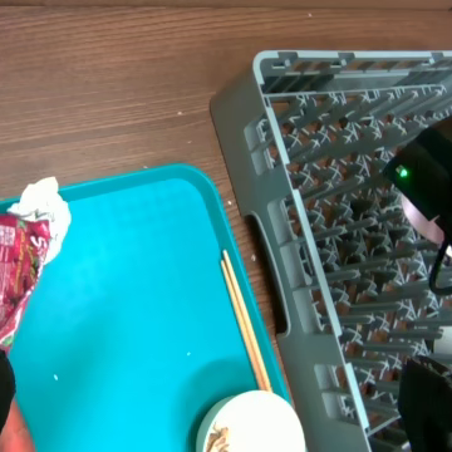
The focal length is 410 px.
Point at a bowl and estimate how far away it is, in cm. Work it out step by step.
Position in the image: (258, 416)
Edge pixels: (202, 421), (299, 421)
Apparent span = 299 - 202 = 97 px
Physical span: about 10.8 cm
Depth = focal length * physical span / apparent span = 410 * 10.8 / 97 = 45.6 cm
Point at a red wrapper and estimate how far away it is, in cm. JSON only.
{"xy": [9, 240], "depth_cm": 37.7}
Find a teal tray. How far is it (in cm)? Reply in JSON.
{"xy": [128, 357], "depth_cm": 42.9}
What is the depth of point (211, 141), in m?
0.536
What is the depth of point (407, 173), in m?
0.332
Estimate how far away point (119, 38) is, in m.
0.516
